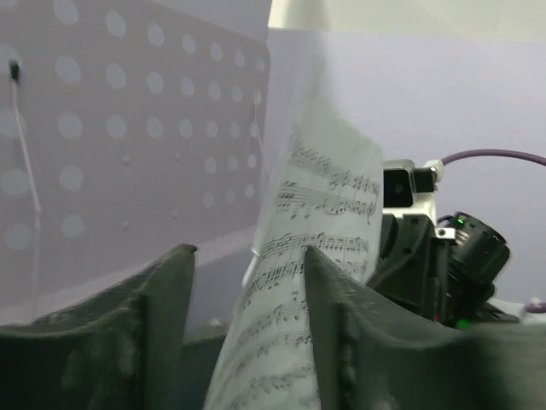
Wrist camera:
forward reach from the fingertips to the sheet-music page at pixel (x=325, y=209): 4.5 centimetres.
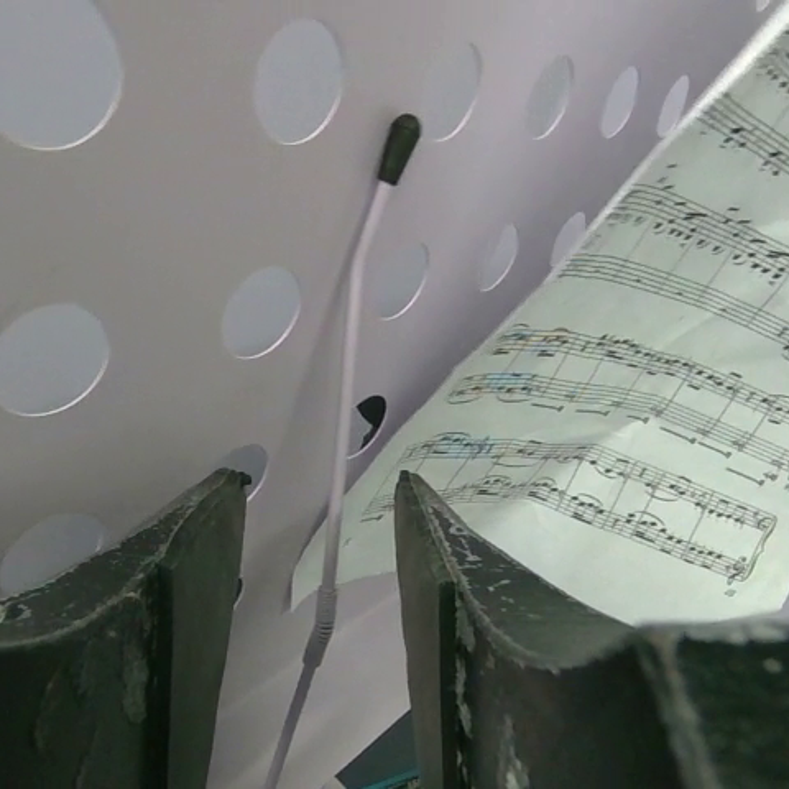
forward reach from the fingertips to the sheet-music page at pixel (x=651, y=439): 6.8 centimetres.
